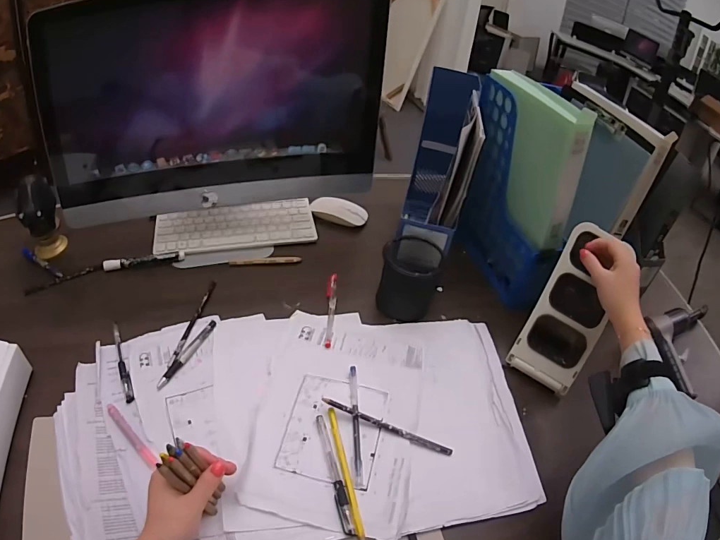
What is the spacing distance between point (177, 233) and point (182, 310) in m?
0.169

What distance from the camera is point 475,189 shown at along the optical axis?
0.737 m

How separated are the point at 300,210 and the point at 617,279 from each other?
0.540 m

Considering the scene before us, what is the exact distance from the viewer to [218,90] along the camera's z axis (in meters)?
0.567

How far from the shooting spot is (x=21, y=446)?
0.377m

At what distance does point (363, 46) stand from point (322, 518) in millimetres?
630

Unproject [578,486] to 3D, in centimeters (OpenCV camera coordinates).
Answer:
(23.2, 22.0, 36.9)

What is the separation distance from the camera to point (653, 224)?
63.6cm

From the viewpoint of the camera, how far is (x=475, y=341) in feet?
2.034

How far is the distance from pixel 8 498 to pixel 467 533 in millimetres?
541

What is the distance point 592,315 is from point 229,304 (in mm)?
519

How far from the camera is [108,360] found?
0.501m

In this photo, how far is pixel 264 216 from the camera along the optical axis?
29.65 inches

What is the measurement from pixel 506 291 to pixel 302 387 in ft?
1.289

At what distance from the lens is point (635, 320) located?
0.425m

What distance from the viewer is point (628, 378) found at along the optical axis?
39.4 cm

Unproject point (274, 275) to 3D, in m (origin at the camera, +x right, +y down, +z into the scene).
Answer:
(-0.134, 0.009, 0.670)

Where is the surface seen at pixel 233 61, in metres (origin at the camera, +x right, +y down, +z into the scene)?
(-0.175, -0.298, 0.545)
